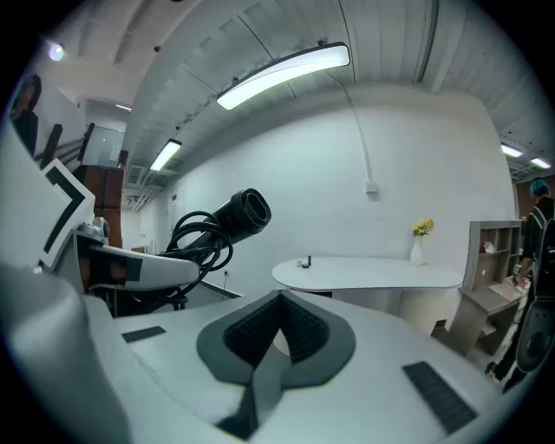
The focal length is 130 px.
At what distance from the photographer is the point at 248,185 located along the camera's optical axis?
1.494m

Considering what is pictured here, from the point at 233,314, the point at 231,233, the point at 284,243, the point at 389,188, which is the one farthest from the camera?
the point at 284,243

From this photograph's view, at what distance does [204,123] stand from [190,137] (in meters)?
0.489

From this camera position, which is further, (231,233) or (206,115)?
(206,115)

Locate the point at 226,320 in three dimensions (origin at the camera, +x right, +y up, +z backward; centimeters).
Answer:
(-2.9, -5.5, -6.0)

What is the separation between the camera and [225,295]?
1652 mm

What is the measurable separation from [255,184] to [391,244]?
1432mm

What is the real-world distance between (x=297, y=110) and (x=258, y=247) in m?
1.606

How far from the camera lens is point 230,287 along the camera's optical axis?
161.8 cm

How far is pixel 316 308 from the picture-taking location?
7.4 centimetres

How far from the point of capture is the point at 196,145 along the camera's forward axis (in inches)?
83.10

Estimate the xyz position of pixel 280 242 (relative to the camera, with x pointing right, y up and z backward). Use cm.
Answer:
(1.6, -19.8, -127.8)

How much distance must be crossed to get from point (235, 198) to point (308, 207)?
1034 millimetres

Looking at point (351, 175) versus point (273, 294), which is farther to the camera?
point (351, 175)

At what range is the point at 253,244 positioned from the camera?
4.712ft

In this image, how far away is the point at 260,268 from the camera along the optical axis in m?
1.386

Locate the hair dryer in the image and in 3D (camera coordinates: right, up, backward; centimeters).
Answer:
(239,215), at (-5.2, 0.9, -16.7)

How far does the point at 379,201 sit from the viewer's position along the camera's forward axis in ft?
2.827
